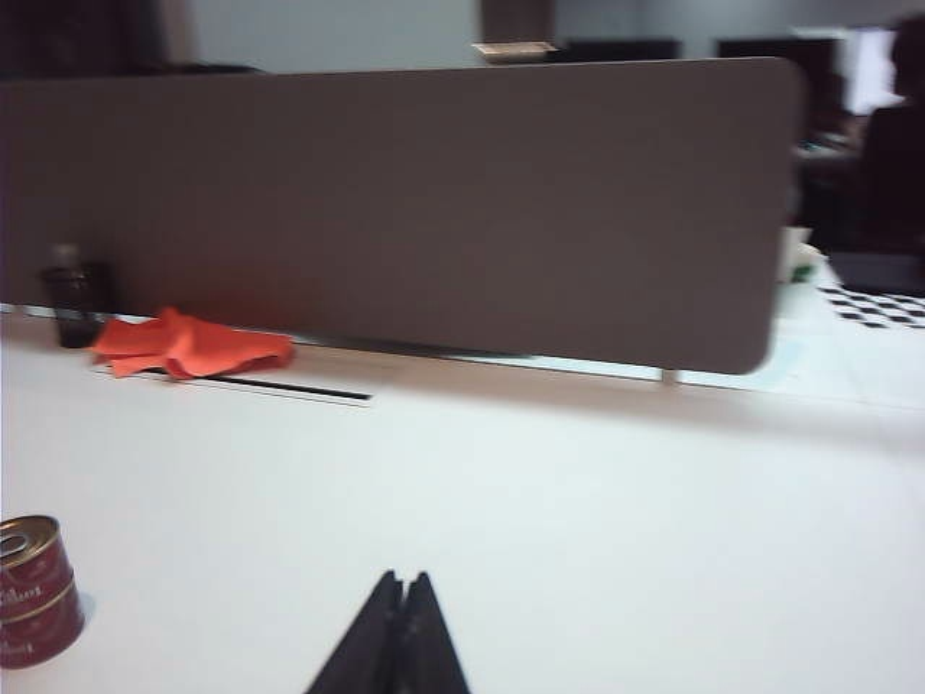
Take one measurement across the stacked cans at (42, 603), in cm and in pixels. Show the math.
Physical size ≈ 8.7 cm
Edges: (42, 515), (42, 661)
Size in pixels = 661 − 515 = 146 px
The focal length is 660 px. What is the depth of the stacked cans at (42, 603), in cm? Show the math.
Distance = focal length × physical size / size in pixels = 660 × 8.7 / 146 = 39.3 cm
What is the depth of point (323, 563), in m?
0.484
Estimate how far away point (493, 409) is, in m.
0.721
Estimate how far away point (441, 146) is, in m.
0.744
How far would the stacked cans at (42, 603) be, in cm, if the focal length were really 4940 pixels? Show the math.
Distance = focal length × physical size / size in pixels = 4940 × 8.7 / 146 = 294.4 cm
